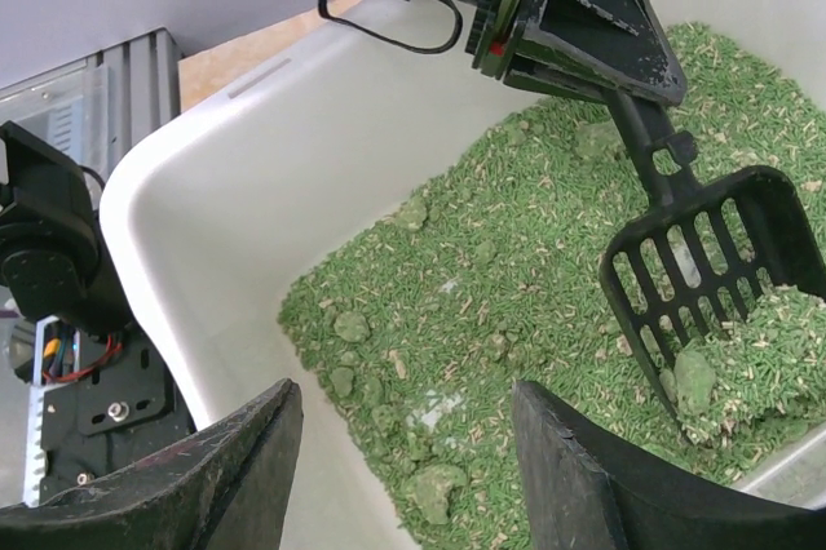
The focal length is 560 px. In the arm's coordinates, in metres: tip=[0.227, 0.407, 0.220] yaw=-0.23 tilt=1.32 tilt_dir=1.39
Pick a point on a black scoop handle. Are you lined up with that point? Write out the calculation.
Black scoop handle: at (643, 122)
Where the gripper would land if it went straight down: (476, 491)
Offset right in the picture ≈ 0.097 m
Offset up in the picture ≈ 0.149 m
Picture right, in the arm's axes = (cos(yaw), sin(yaw)) = (cos(-0.23), sin(-0.23)) = (0.974, -0.228)
Picture up, in the arm's axes = (-sin(yaw), cos(yaw)) = (0.228, 0.974)
Move = offset right × picture right + offset up × picture up = 0.097 × (0.974, -0.228) + 0.149 × (0.228, 0.974) = (0.128, 0.123) m
Goal = tip + move = (0.227, 0.407) + (0.128, 0.123) = (0.355, 0.530) m
Length of the move = √(0.128² + 0.123²) = 0.178 m
Lined up (within 0.02 m)? 0.178 ≥ 0.02, so no
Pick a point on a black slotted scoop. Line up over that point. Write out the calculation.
Black slotted scoop: at (703, 287)
Where the gripper would land if it went straight down: (476, 491)
Offset right in the picture ≈ 0.126 m
Offset up in the picture ≈ 0.089 m
Picture right, in the arm's axes = (cos(yaw), sin(yaw)) = (cos(-0.23), sin(-0.23)) = (0.974, -0.228)
Picture up, in the arm's axes = (-sin(yaw), cos(yaw)) = (0.228, 0.974)
Move = offset right × picture right + offset up × picture up = 0.126 × (0.974, -0.228) + 0.089 × (0.228, 0.974) = (0.143, 0.058) m
Goal = tip + move = (0.227, 0.407) + (0.143, 0.058) = (0.370, 0.465) m
Length of the move = √(0.143² + 0.058²) = 0.154 m
Already lined up (within 0.02 m)? 0.154 ≥ 0.02, so no
